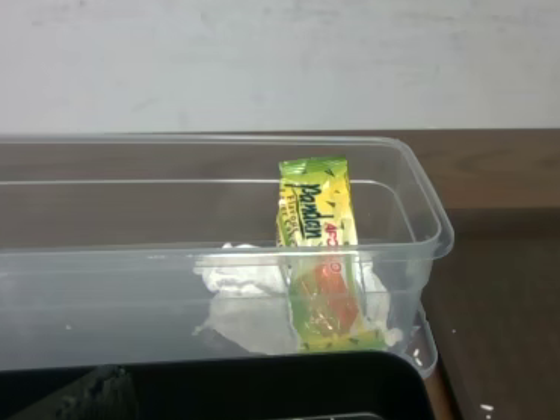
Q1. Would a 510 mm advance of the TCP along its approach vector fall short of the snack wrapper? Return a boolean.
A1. False

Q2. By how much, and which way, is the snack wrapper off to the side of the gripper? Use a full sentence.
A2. Taken left-right from the claw, the snack wrapper is located 20 mm left.

